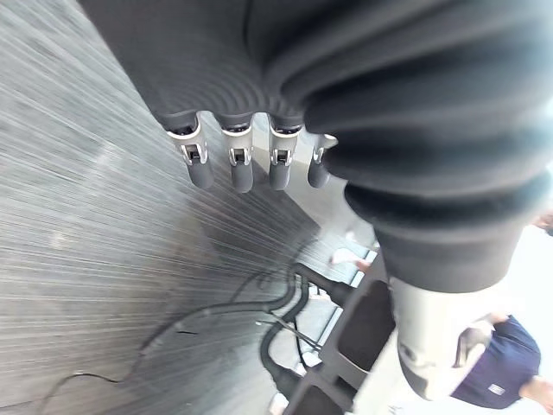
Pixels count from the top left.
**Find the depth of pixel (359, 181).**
Approximately 7.2 centimetres.

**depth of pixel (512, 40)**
Approximately 4.2 centimetres.

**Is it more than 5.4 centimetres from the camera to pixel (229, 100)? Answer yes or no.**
Yes.

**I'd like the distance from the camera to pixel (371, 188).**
Approximately 7.3 centimetres.

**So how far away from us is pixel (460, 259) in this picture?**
Approximately 7.6 centimetres.

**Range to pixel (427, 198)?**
Approximately 6.4 centimetres.

